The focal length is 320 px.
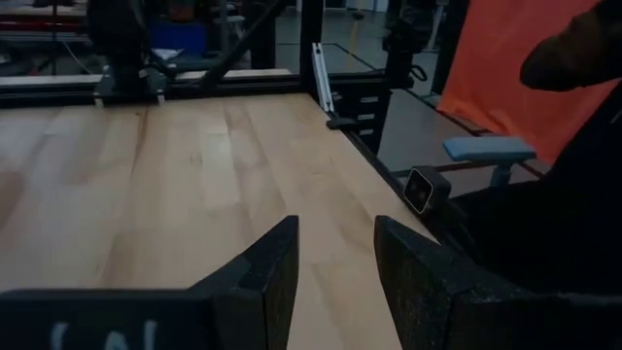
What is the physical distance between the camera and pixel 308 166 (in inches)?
18.44

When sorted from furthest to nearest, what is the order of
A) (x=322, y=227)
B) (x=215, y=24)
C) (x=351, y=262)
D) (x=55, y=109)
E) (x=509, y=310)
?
(x=215, y=24), (x=55, y=109), (x=322, y=227), (x=351, y=262), (x=509, y=310)

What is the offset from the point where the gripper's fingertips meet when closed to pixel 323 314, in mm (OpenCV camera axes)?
(-1, 99, 163)

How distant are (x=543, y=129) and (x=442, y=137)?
0.70 m

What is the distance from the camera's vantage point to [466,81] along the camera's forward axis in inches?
112.06

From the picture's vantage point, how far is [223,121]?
0.57 m

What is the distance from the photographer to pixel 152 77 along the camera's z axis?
652 mm

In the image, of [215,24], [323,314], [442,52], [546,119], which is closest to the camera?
[323,314]

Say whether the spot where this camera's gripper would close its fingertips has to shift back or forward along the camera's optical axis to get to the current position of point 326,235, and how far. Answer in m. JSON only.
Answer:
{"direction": "forward", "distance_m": 0.243}

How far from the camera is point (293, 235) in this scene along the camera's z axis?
0.09m

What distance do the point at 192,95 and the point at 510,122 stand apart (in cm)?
264.3

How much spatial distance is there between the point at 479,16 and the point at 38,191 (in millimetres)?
3114

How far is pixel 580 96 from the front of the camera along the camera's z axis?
202.9 cm

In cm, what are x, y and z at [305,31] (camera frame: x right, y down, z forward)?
(-1.5, -30.6, 65.5)

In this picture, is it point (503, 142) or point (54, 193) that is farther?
point (503, 142)

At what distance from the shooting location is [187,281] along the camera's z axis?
0.29m

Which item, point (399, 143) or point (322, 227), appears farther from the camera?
point (399, 143)

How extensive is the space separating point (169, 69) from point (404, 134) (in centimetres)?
224.1

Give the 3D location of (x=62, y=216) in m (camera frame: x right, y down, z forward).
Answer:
(-0.278, 0.042, 0.345)

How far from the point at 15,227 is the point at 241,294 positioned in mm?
407

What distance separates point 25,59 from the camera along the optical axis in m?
2.67

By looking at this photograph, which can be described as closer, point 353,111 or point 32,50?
point 353,111

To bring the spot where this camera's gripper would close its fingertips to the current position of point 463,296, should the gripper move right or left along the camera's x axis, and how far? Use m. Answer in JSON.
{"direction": "right", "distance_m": 0.018}

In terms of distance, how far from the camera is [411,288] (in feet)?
0.25

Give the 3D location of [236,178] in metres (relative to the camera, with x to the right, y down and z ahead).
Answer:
(-0.104, 0.000, 0.429)

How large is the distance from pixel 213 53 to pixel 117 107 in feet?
8.21

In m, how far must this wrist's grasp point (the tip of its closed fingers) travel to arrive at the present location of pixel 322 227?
0.25
